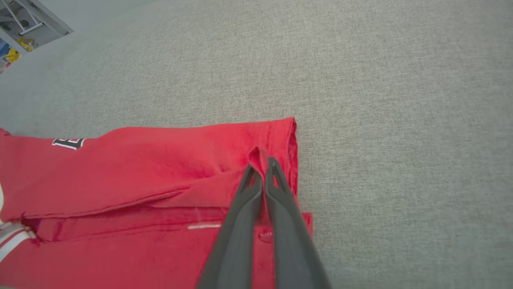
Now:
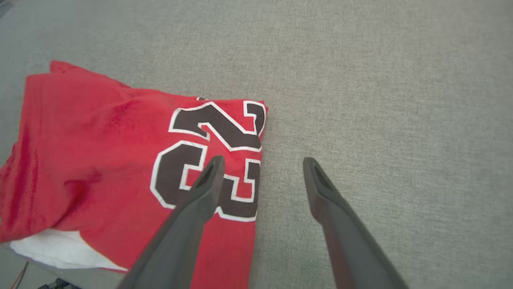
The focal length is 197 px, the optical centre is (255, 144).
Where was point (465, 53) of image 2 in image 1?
[333, 45]
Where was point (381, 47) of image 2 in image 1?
[254, 61]
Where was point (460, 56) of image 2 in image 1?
[327, 50]
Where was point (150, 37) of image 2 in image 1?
[76, 96]
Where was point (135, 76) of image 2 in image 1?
[63, 133]
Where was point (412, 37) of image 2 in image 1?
[283, 44]
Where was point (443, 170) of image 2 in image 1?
[308, 167]
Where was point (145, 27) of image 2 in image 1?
[73, 87]
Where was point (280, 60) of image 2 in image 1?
[171, 93]
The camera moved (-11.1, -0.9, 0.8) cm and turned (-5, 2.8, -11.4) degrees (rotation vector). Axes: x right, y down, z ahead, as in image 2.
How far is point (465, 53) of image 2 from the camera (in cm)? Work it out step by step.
In image 1: (333, 45)
Lens distortion: too large to triangulate
Depth: about 17.0 cm
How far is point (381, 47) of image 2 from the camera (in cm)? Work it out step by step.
In image 1: (254, 61)
Lens distortion: small
Corrected for the turn = (254, 61) rotated by (5, -2.8, 11.4) degrees = (263, 41)
Disparity in x = 263 - 381 = -118 px
Pixels from centre = 263 - 255 = 8 px
Depth = (focal length * move right - pixels from centre * move ahead) / disparity = (197 * (-11.1) - 8 * 0.8) / (-118) = (-2186.7 - 6.4) / (-118) = -2193.1 / (-118) = 18.6 cm
